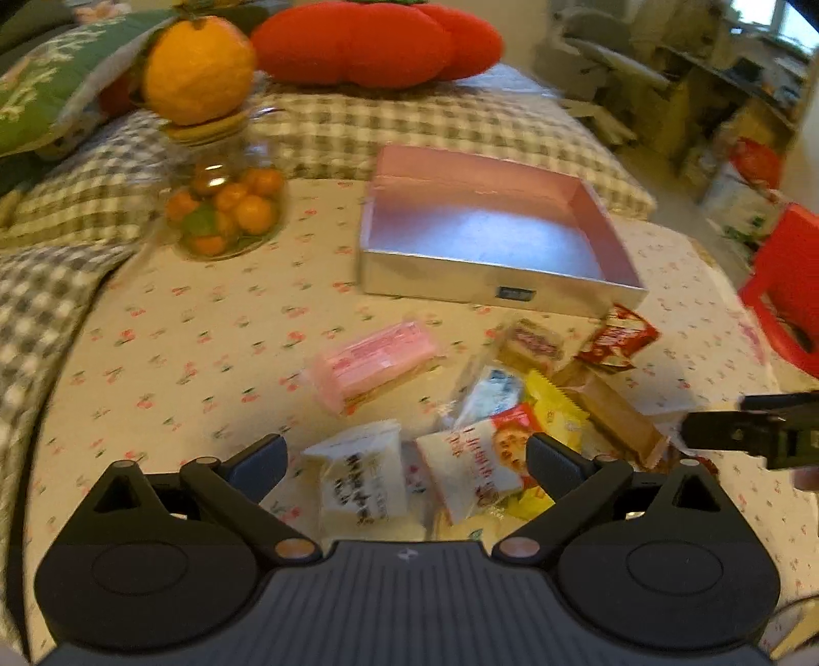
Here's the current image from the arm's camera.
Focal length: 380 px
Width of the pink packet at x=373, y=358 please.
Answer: 3.3 centimeters.
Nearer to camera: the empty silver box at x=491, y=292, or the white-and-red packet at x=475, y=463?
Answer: The white-and-red packet.
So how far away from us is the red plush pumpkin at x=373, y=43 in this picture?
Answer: 32.9 centimeters.
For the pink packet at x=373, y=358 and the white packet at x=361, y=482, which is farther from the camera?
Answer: The pink packet.
